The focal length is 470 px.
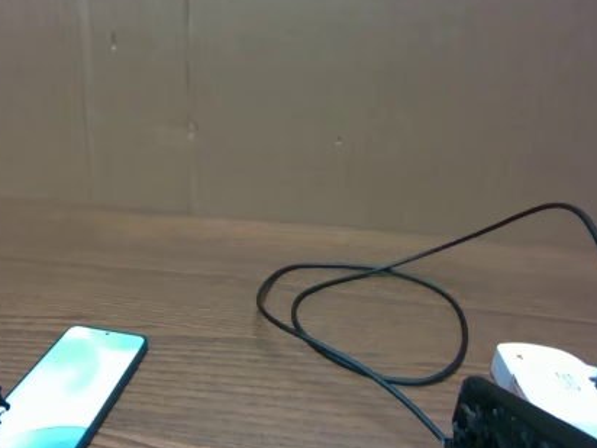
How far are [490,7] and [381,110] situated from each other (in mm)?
148

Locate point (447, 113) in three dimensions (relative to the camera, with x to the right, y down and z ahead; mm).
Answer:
(169, -128, 575)

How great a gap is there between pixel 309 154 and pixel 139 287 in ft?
0.885

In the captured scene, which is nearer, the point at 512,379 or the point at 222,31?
the point at 512,379

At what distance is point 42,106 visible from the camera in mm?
602

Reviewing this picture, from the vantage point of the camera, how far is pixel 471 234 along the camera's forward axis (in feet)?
2.044

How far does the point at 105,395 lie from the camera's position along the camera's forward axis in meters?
0.326

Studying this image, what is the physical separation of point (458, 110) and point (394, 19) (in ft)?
0.418

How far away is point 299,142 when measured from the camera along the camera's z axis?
0.600m

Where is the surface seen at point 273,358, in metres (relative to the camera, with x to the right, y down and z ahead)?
(-0.022, 0.113, 0.393)

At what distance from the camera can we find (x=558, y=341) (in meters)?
0.450

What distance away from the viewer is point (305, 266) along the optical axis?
540mm

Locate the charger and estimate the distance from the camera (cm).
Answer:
(560,384), 32.1 cm

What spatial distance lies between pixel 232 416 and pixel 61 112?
48.5 cm

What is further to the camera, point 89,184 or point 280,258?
point 89,184

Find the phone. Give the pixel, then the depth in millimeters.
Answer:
[67,402], 316 millimeters

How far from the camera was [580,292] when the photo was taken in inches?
20.92

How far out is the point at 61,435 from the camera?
0.290 metres
